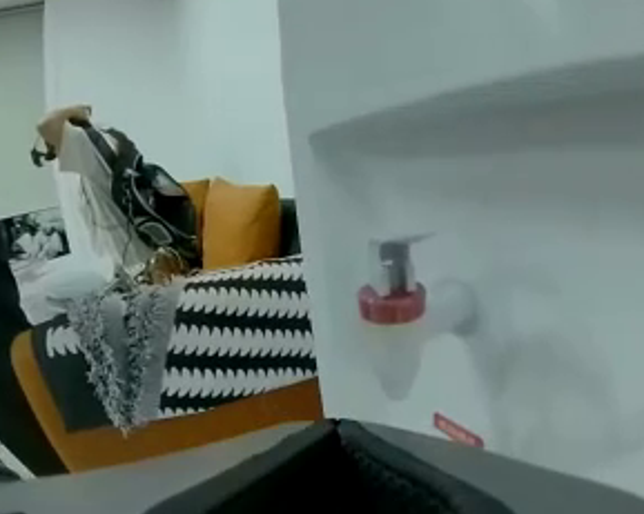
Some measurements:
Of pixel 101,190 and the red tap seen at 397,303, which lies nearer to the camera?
the red tap seen at 397,303
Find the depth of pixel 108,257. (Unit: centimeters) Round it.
126 centimeters
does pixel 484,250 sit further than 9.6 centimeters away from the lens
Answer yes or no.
yes
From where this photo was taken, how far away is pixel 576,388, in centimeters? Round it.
10 centimeters
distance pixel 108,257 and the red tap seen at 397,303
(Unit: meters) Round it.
1.45 meters
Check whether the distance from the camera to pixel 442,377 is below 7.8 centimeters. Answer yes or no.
no
